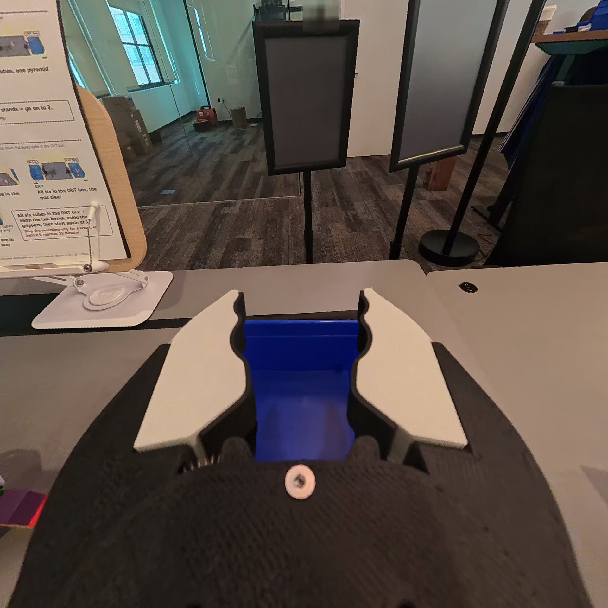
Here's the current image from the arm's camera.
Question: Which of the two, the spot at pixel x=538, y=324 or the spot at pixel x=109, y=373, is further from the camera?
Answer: The spot at pixel x=538, y=324

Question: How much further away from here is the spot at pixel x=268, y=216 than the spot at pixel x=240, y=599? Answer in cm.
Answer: ~236.1 centimeters

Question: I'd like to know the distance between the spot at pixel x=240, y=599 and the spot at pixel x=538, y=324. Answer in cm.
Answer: ~61.5 centimeters

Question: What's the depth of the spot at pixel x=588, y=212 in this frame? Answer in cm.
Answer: ~69.6 centimeters

